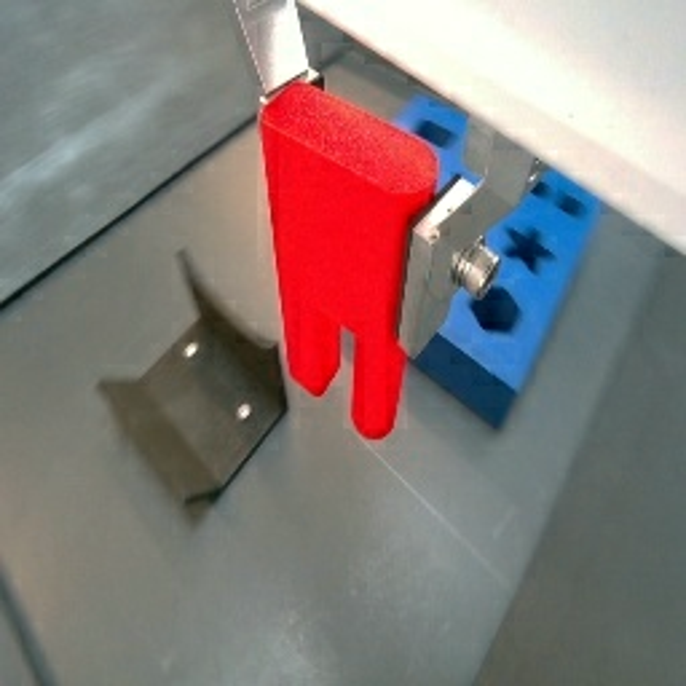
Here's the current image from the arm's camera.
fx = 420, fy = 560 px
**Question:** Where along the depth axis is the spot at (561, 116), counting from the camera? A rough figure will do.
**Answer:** 7 centimeters

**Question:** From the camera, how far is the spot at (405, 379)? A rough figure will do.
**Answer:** 39 centimeters

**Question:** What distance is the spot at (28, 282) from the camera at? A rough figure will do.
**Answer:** 44 centimeters

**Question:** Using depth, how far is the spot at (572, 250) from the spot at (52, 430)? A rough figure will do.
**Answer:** 49 centimeters

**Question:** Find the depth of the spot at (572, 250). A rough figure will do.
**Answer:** 39 centimeters

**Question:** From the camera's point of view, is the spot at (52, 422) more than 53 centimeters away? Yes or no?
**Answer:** No

